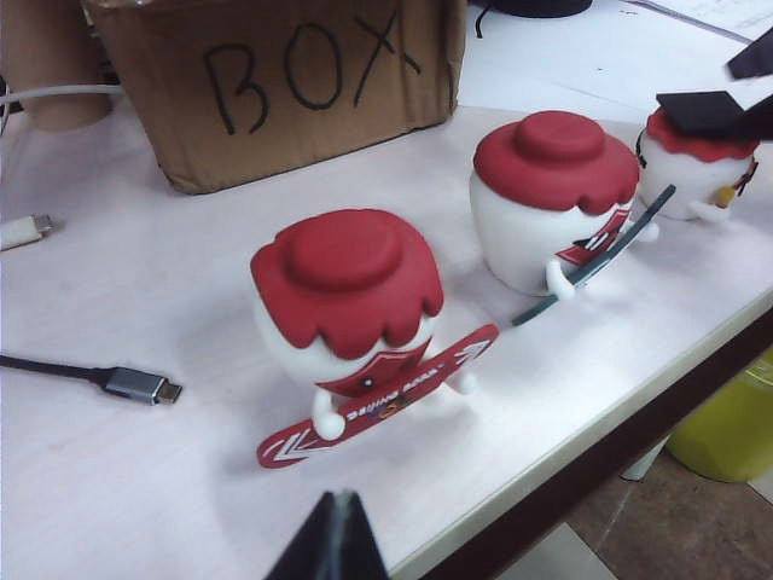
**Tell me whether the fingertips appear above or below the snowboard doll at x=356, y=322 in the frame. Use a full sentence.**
The fingertips appear below the snowboard doll at x=356, y=322 in the frame.

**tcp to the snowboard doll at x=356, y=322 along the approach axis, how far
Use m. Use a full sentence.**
In the pointing direction, the distance still to close between the jaws and the snowboard doll at x=356, y=322 is 0.07 m.

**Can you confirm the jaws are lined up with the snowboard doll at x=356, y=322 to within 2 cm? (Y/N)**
Y

